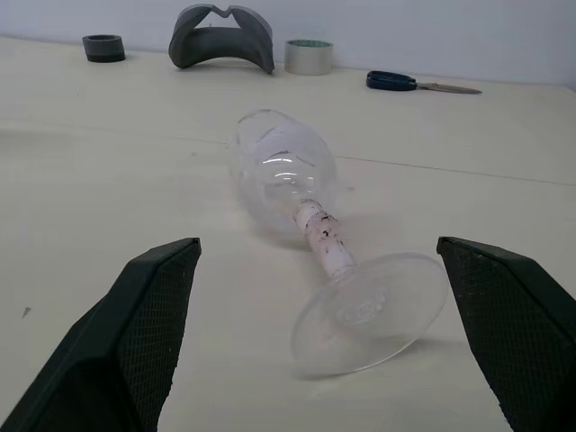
(1) Could you estimate how far the spot at pixel x=549, y=418 is from the camera? Use cm.
Solution: 6.2 centimetres
(2) what depth is the spot at pixel x=267, y=258 at
Use cm.
Solution: 21.6 centimetres
(3) Do you think the spot at pixel x=544, y=333 or the spot at pixel x=545, y=193 is closer to the camera?
Solution: the spot at pixel x=544, y=333
(4) what depth is the spot at pixel x=158, y=265 at
Use cm.
Solution: 7.4 centimetres
(5) Work out how far the spot at pixel x=549, y=418 is from the spot at pixel x=545, y=193. Use cm.
Solution: 31.2 centimetres
(6) For the log: distance between the spot at pixel x=513, y=304 and the spot at pixel x=544, y=333? Use cm.
Solution: 0.9 centimetres
(7) Can you tell how far the spot at pixel x=513, y=304 is from the camera? Use cm.
Solution: 7.0 centimetres
